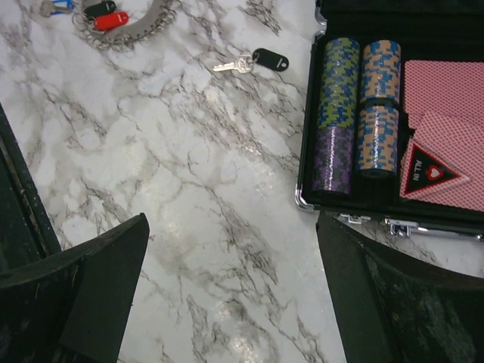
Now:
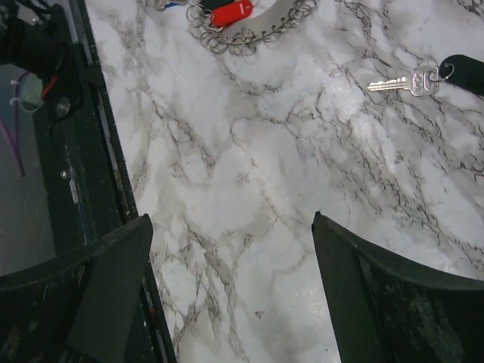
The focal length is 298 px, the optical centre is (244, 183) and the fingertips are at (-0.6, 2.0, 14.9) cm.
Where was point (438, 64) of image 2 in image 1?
[251, 53]
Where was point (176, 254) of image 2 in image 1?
[76, 210]
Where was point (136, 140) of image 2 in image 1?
[28, 123]
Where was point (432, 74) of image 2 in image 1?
[249, 59]
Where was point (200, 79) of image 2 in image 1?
[88, 70]
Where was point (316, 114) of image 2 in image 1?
[181, 89]
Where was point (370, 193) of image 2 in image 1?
[221, 136]
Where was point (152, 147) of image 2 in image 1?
[46, 127]
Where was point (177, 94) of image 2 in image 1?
[67, 82]
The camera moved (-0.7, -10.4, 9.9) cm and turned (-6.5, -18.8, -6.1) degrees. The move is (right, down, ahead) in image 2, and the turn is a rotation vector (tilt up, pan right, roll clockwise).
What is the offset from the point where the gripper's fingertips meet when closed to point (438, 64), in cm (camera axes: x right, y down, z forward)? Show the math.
In image 1: (251, 53)
Lens distortion: small
Without the rotation = (251, 53) rotated by (6.5, 18.8, 6.1) degrees = (375, 6)
Shift in x = 375 - 438 = -63 px
Pixels from centre = 375 - 244 = 131 px
Depth = (focal length * move right - pixels from centre * move ahead) / shift = (298 * (-0.7) - 131 * 9.9) / (-63) = (-208.6 - 1296.9) / (-63) = -1505.5 / (-63) = 23.9 cm
Right of the camera: about 15.8 cm
Down from the camera: about -9.7 cm
From the fingertips = (right, down, depth) - fingertips = (15.8, -9.7, 23.9) - (-0.6, 2.0, 14.9) = (16.4, -11.7, 9.0) cm
Between the fingers? no
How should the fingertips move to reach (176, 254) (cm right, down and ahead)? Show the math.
In image 1: (76, 210)
Lens distortion: small
Without the rotation = (76, 210) rotated by (6.5, 18.8, 6.1) degrees = (188, 164)
Shift in y = 164 - 254 = -90 px
Pixels from centre = 164 - 183 = -19 px
Depth = (focal length * move down - pixels from centre * move ahead) / shift = (298 * (-10.4) - (-19) * 9.9) / (-90) = (-3099.2 - (-188.1)) / (-90) = -2911.1 / (-90) = 32.3 cm
Right of the camera = (x - centre x) * depth / focal length = (176 - 244) * 32.3 / 298 = -7.4 cm
Down from the camera = (y - centre y) * depth / focal length = (254 - 183) * 32.3 / 298 = 7.7 cm
From the fingertips = (right, down, depth) - fingertips = (-7.4, 7.7, 32.3) - (-0.6, 2.0, 14.9) = (-6.8, 5.7, 17.4) cm
Between the fingers? no
